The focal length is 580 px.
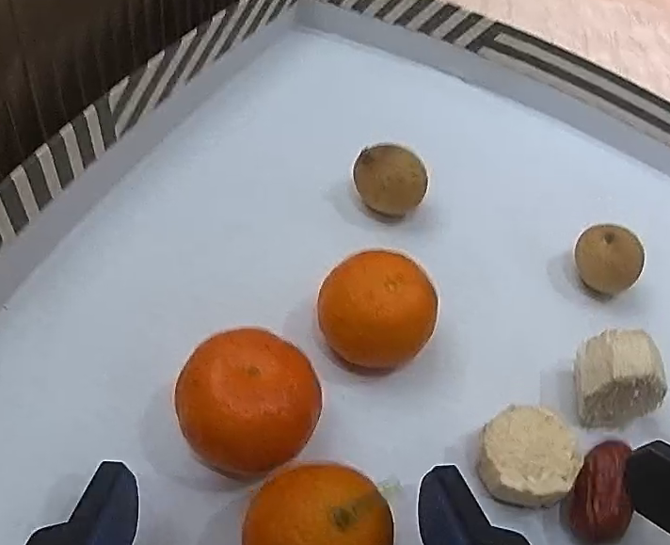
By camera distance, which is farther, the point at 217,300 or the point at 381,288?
the point at 217,300

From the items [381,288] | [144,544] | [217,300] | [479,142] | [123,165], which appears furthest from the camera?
[479,142]

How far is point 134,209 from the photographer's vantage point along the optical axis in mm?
188

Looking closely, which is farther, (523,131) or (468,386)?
(523,131)

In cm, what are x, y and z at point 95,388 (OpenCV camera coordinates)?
(-6.4, 3.0, 14.4)

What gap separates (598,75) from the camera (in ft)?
0.787

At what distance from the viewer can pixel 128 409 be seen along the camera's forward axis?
14.2cm

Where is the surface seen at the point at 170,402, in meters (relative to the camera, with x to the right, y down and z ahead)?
(-0.043, 0.034, 0.145)

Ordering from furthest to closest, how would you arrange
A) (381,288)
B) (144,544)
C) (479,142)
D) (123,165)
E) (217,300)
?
(479,142), (123,165), (217,300), (381,288), (144,544)

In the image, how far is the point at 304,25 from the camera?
27.9cm

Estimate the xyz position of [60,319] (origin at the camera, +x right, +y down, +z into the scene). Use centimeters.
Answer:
(-8.0, 1.3, 15.6)

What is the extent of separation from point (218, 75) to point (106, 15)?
0.180 metres

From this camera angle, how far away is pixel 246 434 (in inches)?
4.69

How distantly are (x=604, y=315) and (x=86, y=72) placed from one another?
1.102 ft

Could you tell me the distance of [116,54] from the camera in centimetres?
37.3

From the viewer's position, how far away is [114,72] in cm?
37.9

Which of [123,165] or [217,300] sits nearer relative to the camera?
[217,300]

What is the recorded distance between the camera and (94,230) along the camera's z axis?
0.180m

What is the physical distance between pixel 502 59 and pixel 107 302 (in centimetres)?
20.6

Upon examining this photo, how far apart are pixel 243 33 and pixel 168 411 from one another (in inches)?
6.54

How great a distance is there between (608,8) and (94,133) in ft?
1.392

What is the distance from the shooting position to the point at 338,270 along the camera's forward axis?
0.152 metres

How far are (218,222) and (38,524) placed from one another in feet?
0.360
